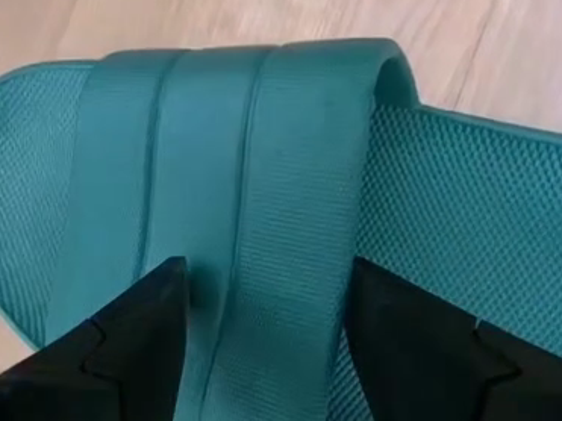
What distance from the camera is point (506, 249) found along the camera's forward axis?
12.7 centimetres

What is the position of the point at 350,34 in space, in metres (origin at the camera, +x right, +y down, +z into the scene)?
(0.022, -0.058, 0.165)

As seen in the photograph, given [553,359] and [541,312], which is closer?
[553,359]

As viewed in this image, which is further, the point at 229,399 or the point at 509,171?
the point at 509,171

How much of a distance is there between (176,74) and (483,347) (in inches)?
3.19

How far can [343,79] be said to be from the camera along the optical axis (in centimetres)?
9.8

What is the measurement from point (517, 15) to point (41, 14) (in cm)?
16.8

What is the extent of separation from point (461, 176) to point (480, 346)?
6.7 cm

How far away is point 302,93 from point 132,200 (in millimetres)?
47

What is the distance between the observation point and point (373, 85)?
3.85 inches

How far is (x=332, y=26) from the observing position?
0.17 meters

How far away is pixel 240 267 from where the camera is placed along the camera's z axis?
10.4 cm

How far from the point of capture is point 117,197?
4.52 inches

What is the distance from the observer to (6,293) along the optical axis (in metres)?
0.14

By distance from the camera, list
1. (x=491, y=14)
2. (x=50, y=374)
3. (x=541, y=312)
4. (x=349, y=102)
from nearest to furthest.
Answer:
1. (x=50, y=374)
2. (x=349, y=102)
3. (x=541, y=312)
4. (x=491, y=14)

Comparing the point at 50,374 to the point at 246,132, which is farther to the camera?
the point at 246,132

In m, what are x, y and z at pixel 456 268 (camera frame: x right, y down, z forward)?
(0.042, 0.014, 0.127)

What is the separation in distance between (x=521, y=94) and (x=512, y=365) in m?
0.12

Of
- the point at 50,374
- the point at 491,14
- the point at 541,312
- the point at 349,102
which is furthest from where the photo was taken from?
the point at 491,14

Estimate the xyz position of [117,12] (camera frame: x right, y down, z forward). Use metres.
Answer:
(-0.062, -0.075, 0.175)

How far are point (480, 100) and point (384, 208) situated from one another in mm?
57

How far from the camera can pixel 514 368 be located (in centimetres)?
6.6

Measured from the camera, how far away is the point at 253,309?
10.4 cm
